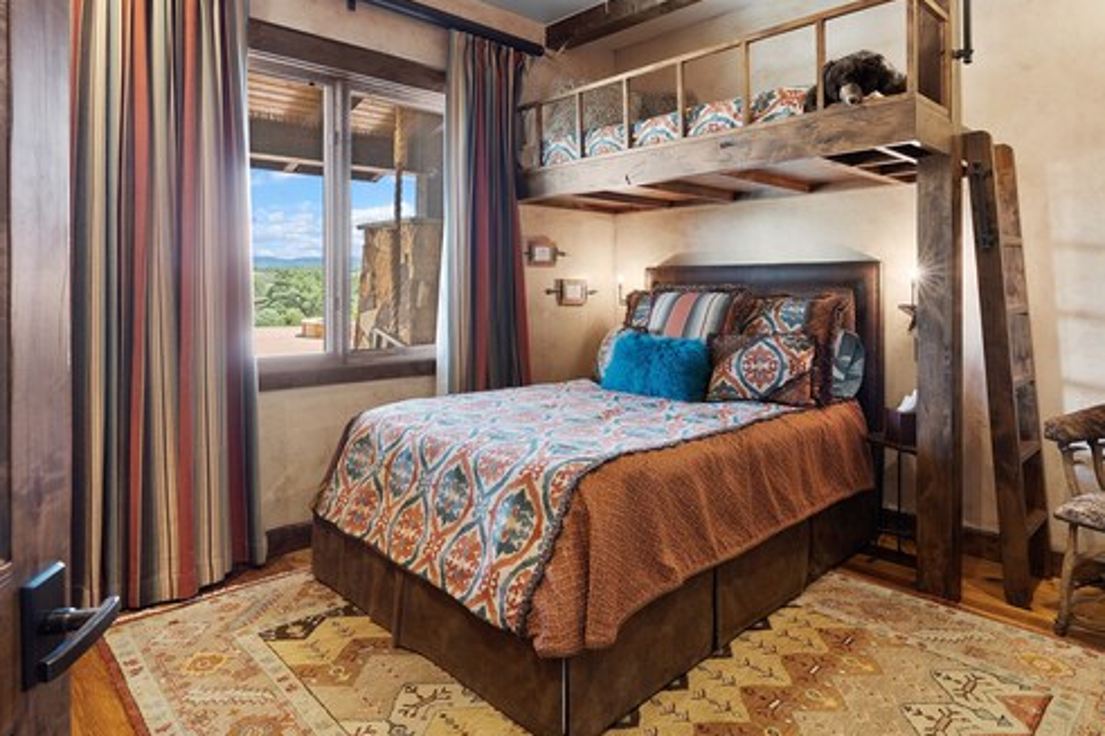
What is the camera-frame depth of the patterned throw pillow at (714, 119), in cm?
317.6
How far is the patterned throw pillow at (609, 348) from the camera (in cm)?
372.2
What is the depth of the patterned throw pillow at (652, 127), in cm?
339.4
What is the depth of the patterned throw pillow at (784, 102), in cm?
295.9
